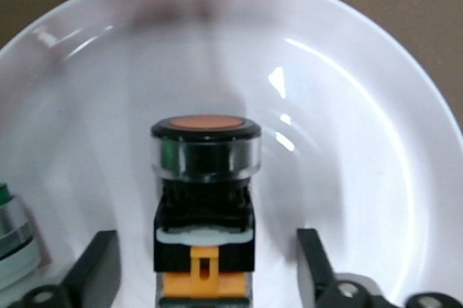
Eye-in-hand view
How far is the switch seen at 205,235 from the end of the gripper fingers? Tell me briefly.

approx 1.9 inches

